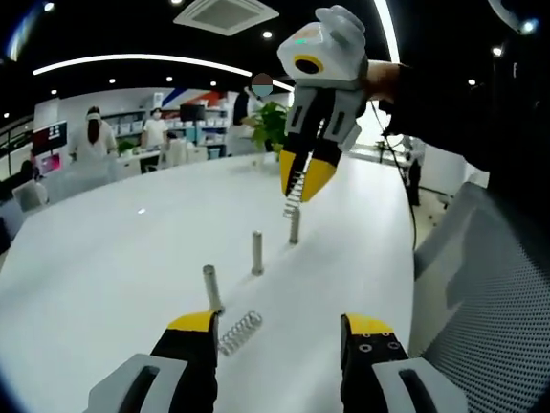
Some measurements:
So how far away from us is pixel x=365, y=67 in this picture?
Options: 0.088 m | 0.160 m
0.160 m
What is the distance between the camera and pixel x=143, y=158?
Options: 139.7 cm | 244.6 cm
244.6 cm
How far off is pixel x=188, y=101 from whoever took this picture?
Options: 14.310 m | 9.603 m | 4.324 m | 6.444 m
4.324 m
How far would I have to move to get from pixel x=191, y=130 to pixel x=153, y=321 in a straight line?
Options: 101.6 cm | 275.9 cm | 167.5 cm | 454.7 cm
454.7 cm
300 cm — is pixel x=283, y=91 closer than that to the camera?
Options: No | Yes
No
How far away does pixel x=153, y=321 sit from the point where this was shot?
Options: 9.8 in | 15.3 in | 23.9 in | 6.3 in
6.3 in
